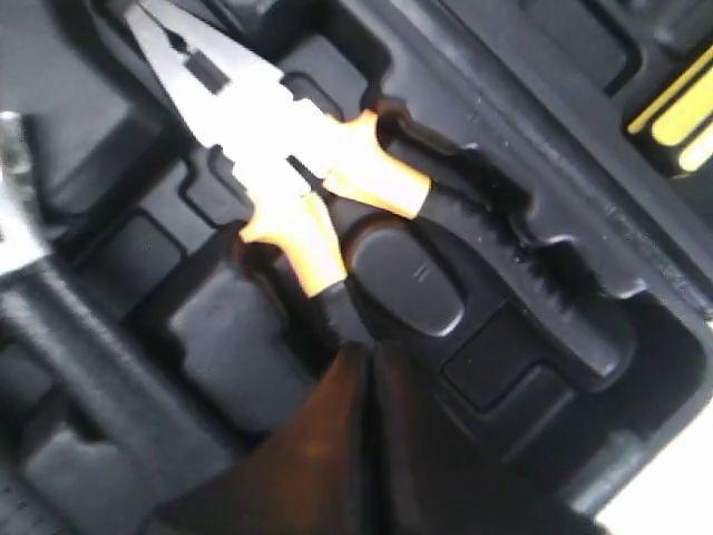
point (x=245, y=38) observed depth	0.13 m.
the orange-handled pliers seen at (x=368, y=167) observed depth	0.13 m.
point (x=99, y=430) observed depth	0.12 m.
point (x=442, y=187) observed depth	0.14 m.
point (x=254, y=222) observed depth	0.13 m.
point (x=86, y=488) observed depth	0.12 m.
